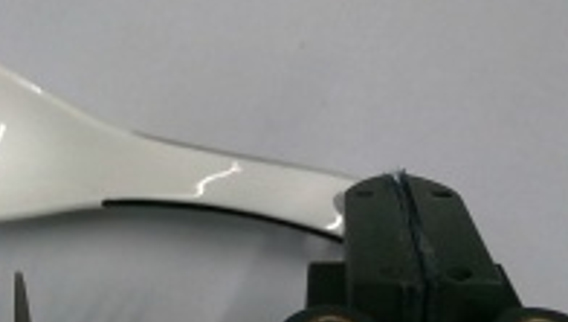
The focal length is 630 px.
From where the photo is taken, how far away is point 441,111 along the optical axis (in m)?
0.166

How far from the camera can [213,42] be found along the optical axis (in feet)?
0.580

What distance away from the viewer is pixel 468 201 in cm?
15.0

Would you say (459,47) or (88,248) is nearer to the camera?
(88,248)

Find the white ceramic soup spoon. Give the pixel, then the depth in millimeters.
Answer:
(1,152), 146 millimeters

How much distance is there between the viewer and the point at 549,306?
135 millimetres

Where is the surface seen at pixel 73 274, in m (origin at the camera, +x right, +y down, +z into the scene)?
(-0.044, 0.024, 0.136)

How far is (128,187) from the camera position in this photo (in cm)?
13.6

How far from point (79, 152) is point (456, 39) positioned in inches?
4.28

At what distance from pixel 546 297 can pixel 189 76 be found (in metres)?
0.104

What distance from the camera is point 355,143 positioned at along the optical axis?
0.159m

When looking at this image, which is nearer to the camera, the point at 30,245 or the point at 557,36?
the point at 30,245

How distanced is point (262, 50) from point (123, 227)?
0.063 meters

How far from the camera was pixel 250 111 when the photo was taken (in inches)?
6.43

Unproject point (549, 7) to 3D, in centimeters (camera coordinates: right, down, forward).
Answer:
(8.4, -4.8, 19.3)

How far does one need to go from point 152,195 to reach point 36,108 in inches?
1.44

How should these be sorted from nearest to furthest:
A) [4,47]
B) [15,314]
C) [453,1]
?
[15,314]
[4,47]
[453,1]

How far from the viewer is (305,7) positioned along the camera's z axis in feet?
0.613
